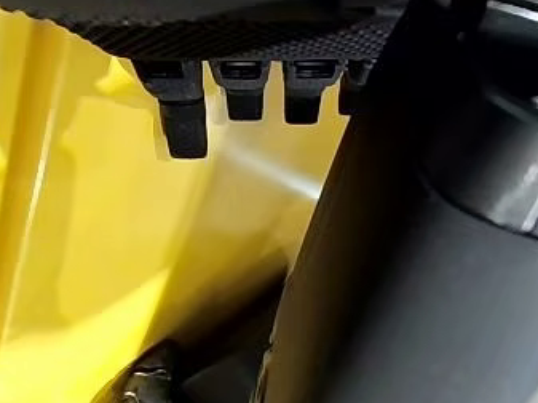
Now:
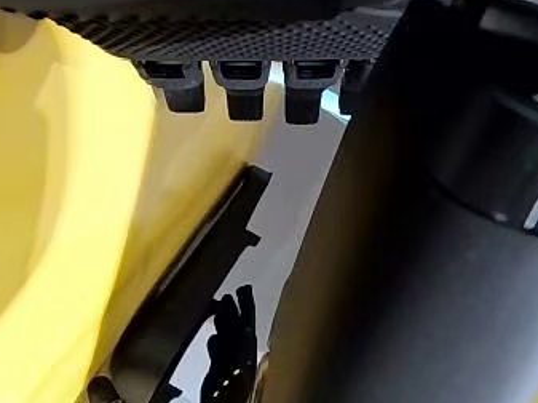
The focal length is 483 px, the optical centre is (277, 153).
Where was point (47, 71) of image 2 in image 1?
[76, 120]
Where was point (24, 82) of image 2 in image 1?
[51, 124]
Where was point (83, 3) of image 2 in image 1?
on the gripper
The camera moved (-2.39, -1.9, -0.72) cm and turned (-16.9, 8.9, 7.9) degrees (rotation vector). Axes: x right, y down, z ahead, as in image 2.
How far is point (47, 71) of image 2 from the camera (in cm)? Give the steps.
Match in image 1: (76, 120)
Lens distortion: small
With the camera's turn undone = (76, 120) rotated by (16.9, -8.9, -7.9) degrees = (-49, -1)
Shift in x = -49 − 47 = -96 px
Pixels from centre = -49 − 277 = -326 px
Depth = (focal length × move right − pixels from centre × move ahead) / shift = (483 × (-2.39) − (-326) × (-0.72)) / (-96) = (-1154.37 − 234.72) / (-96) = -1389.09 / (-96) = 14.5 cm
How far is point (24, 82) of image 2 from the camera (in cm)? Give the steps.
Match in image 1: (51, 124)
Lens distortion: small
With the camera's turn undone = (51, 124) rotated by (16.9, -8.9, -7.9) degrees = (-78, 7)
Shift in x = -78 − 24 = -102 px
Pixels from centre = -78 − 277 = -355 px
Depth = (focal length × move right − pixels from centre × move ahead) / shift = (483 × (-2.39) − (-355) × (-0.72)) / (-102) = (-1154.37 − 255.6) / (-102) = -1409.97 / (-102) = 13.8 cm
